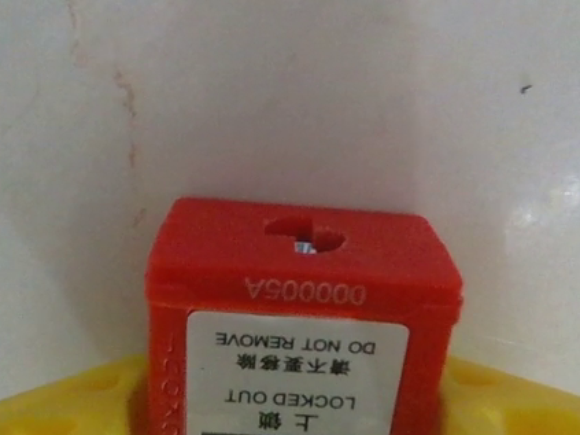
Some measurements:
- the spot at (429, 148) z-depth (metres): 0.078
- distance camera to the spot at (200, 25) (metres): 0.070
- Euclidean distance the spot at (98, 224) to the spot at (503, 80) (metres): 0.063
